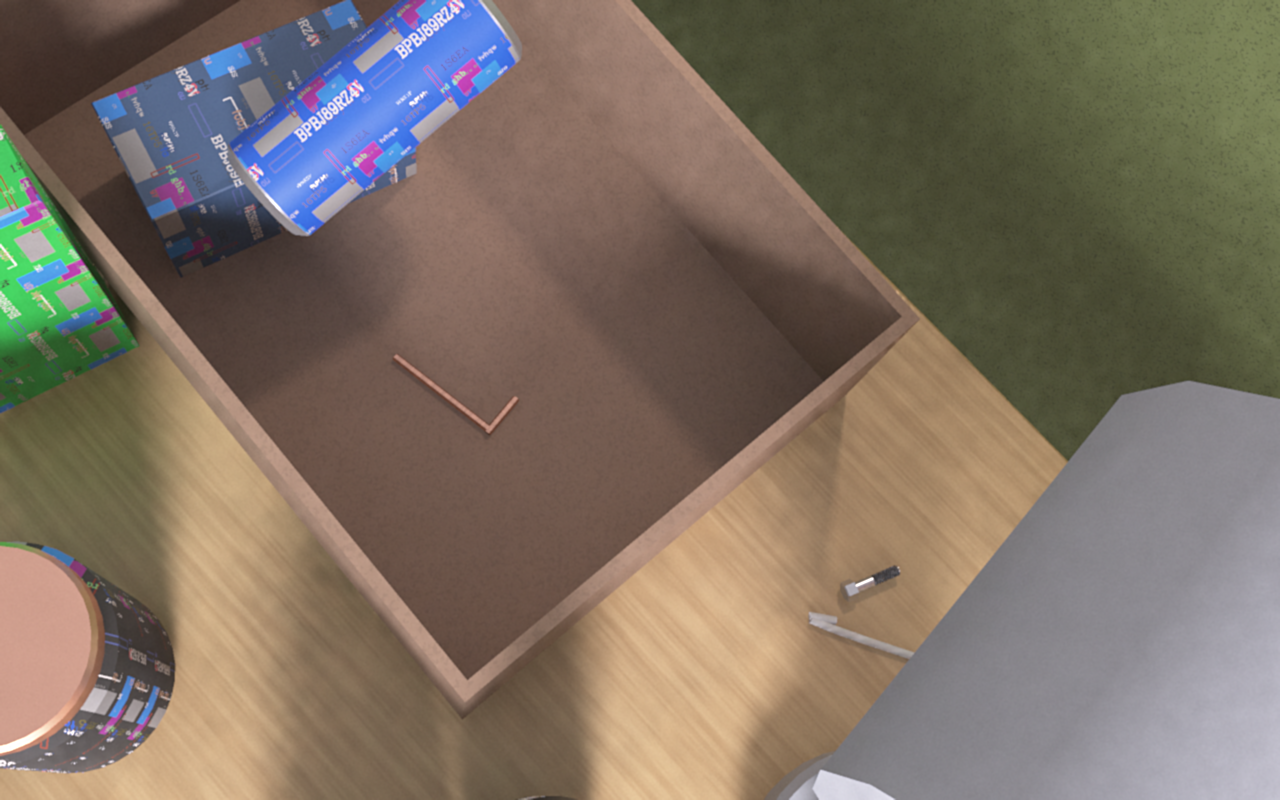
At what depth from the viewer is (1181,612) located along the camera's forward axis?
0.241m

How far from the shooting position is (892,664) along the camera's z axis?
27.12 inches

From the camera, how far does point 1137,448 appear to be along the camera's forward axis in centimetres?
27.0

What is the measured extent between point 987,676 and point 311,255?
52.8cm

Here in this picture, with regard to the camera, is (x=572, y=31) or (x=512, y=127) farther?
(x=512, y=127)

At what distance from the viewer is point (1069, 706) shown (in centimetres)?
23.6

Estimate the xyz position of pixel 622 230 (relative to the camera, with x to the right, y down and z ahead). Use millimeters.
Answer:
(-9, -91, 733)

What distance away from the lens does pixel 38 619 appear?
1.663ft

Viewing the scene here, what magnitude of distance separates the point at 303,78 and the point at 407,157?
2.76 inches

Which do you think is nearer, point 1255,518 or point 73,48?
point 1255,518

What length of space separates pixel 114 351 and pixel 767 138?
78.3 centimetres

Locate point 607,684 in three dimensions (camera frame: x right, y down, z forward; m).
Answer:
(-0.016, 0.139, 0.667)

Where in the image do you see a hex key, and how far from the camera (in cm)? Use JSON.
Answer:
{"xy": [454, 401], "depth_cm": 69.0}

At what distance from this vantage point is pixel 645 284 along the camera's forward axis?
0.726m

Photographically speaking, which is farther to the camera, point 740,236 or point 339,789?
point 740,236

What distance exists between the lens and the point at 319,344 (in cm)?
69.3

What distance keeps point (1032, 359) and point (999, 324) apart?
4.3 centimetres

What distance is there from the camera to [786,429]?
589mm
